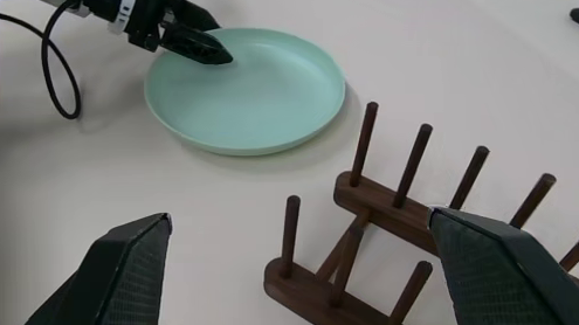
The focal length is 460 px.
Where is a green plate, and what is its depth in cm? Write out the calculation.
Location: (262, 103)
Endpoints: (145, 92), (344, 92)
Size in the image = 344 - 145 = 199 px
True size ≈ 18.5 cm
Depth = focal length · true size / size in the image = 460 · 18.5 / 199 = 42.8 cm
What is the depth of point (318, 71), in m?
0.47
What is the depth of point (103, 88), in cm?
44.6
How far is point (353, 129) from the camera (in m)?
0.41
